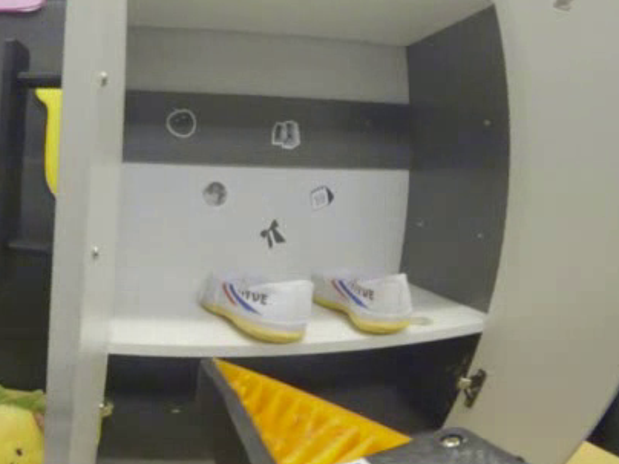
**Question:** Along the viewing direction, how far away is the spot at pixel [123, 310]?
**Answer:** 0.669 m

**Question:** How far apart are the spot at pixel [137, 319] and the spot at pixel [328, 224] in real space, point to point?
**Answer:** 0.397 m

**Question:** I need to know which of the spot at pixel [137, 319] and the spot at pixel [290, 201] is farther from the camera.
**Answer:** The spot at pixel [290, 201]

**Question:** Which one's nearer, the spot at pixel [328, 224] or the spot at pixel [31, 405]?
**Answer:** The spot at pixel [31, 405]

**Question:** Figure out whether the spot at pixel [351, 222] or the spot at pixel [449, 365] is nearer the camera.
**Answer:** The spot at pixel [449, 365]

